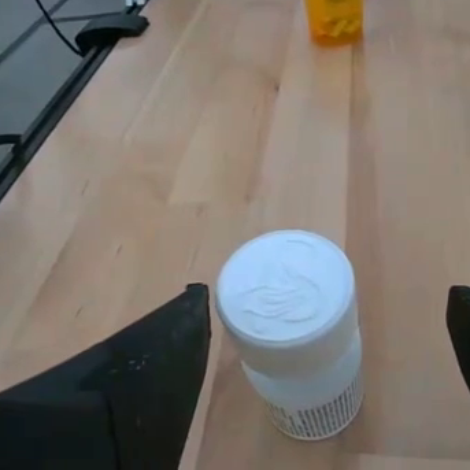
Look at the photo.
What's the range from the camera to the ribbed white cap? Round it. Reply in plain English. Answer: The ribbed white cap is at a depth of 10 cm.
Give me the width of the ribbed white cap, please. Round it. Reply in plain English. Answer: The width across the ribbed white cap works out to 3 cm.
